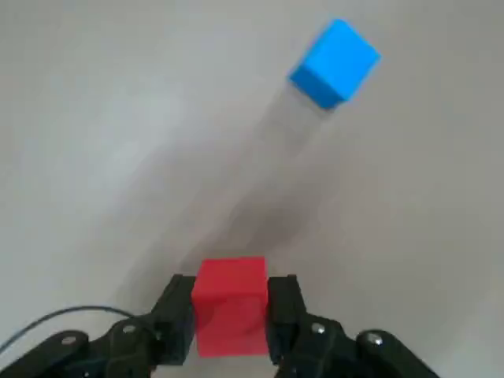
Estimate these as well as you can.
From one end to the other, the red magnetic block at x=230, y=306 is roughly 1.7 inches.
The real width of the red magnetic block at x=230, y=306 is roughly 1.2 inches.
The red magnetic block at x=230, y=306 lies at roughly 4.8 inches from the camera.
